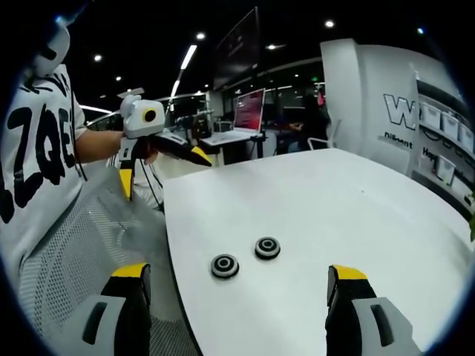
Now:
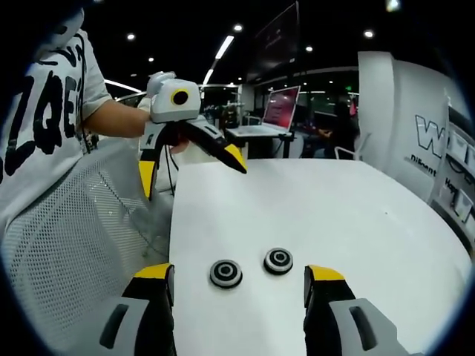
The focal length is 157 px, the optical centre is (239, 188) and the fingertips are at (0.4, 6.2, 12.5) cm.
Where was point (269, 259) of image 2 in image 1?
[258, 247]
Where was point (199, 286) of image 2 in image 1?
[203, 279]
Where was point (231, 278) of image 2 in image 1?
[229, 269]
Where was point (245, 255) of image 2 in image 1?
[237, 247]
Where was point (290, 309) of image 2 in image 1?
[286, 290]
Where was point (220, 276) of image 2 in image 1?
[220, 268]
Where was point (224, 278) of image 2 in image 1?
[223, 269]
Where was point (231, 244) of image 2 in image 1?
[223, 240]
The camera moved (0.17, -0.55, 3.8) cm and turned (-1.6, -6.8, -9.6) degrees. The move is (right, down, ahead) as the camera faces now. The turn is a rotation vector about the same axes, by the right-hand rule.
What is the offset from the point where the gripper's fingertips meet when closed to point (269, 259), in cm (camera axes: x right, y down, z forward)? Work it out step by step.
Match in image 1: (258, 247)
Lens distortion: too large to triangulate
Depth by eye ~ 20.7 cm
Right of the camera ~ 4.3 cm
Down from the camera ~ 10.1 cm
Offset = (right, down, depth) - fingertips = (4.3, 10.1, 20.7) - (0.4, 6.2, 12.5) = (3.9, 3.9, 8.2) cm
Between the fingers? no
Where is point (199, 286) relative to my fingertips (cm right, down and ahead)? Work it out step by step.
Match in image 1: (203, 279)
Lens distortion: too large to triangulate
Depth by eye ~ 18.0 cm
Right of the camera ~ -5.5 cm
Down from the camera ~ 13.4 cm
Offset = (right, down, depth) - fingertips = (-5.5, 13.4, 18.0) - (0.4, 6.2, 12.5) = (-5.9, 7.2, 5.5) cm
Between the fingers? no
